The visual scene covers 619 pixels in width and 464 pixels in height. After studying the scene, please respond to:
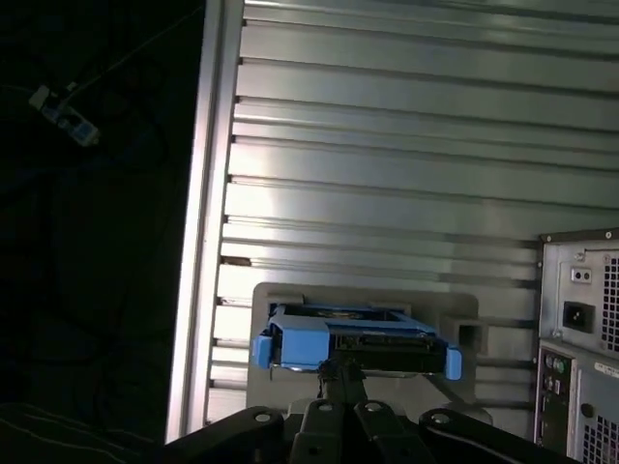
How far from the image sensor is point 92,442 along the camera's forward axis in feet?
3.820

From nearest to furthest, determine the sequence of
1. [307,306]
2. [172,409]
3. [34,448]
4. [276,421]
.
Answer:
[276,421] < [307,306] < [172,409] < [34,448]

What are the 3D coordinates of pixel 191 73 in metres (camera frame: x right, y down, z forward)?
(-0.379, -0.522, 1.218)

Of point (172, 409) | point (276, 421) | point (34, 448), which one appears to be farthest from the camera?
point (34, 448)

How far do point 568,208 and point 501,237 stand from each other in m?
0.075

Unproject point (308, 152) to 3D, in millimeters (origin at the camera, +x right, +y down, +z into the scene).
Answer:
(-1, -83, 377)

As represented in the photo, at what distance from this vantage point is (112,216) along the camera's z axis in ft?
3.873

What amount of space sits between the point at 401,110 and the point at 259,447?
1.147ft

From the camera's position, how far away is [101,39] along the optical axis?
120.6 centimetres

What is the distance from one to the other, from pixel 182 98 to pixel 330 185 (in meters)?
1.016

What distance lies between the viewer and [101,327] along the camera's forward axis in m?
1.168

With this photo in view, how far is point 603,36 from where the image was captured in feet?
1.273

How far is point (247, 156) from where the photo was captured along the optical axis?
0.376m

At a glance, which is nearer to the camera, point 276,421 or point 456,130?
point 276,421

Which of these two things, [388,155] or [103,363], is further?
[103,363]

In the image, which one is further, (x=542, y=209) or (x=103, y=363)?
(x=103, y=363)

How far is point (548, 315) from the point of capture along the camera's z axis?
0.363m

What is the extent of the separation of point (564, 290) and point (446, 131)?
0.188 metres

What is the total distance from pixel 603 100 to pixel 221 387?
18.84 inches

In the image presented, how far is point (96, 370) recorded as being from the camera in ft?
3.824

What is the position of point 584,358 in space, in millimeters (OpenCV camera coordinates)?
(222, 98, 305)

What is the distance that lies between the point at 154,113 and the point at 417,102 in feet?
3.446

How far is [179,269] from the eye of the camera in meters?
1.184
